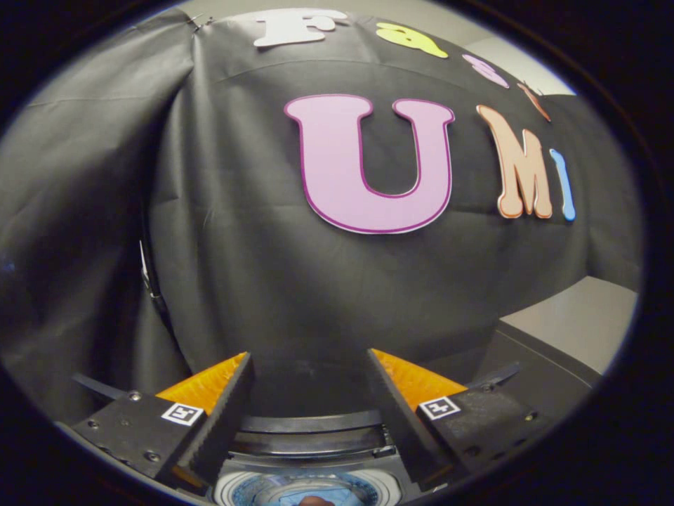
**Give me the depth of the spot at pixel (463,242). Measure in cm. Leave out the unit.**
39.3

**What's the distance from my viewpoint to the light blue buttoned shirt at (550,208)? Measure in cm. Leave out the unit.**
Can't see any light blue buttoned shirt

